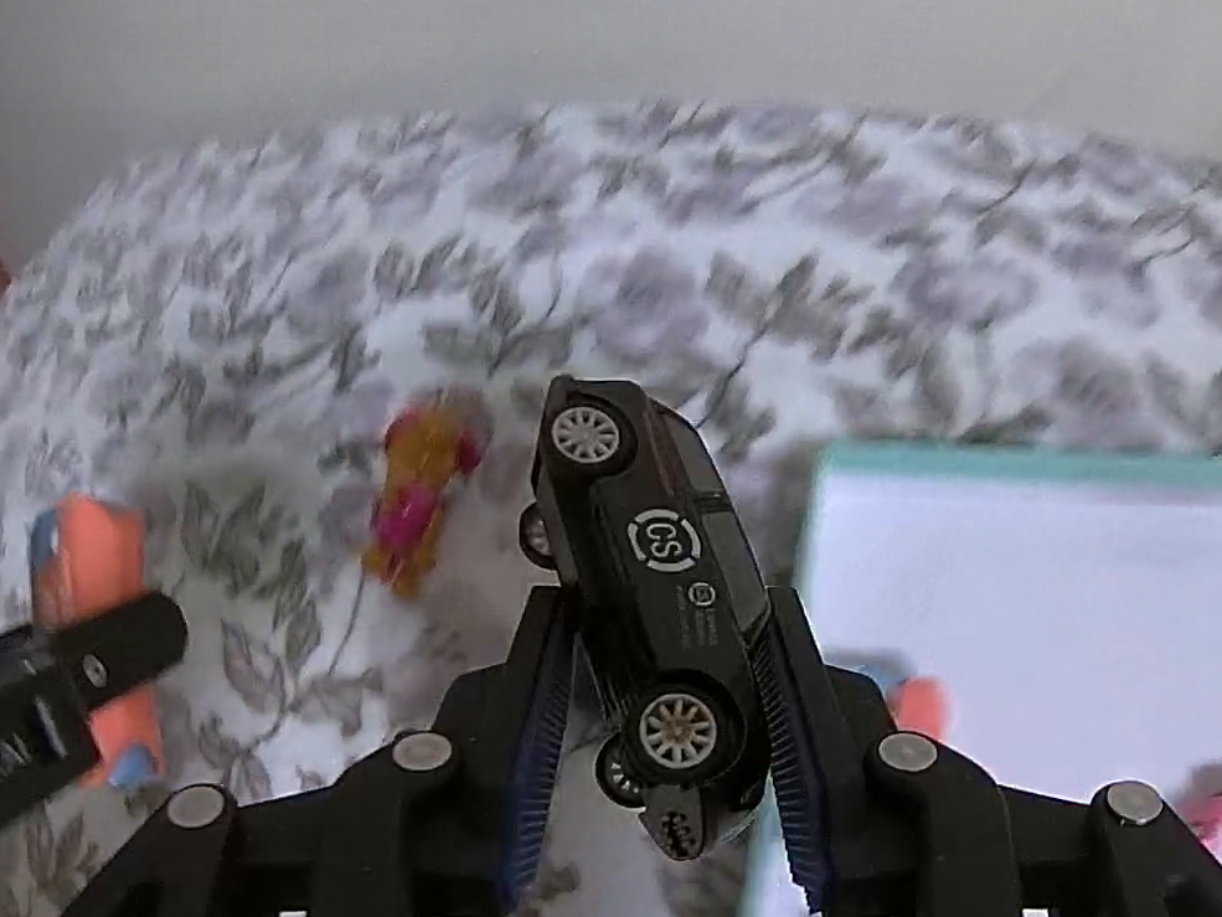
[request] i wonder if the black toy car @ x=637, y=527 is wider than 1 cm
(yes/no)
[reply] Yes
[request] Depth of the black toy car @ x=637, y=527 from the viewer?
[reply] 10.9 cm
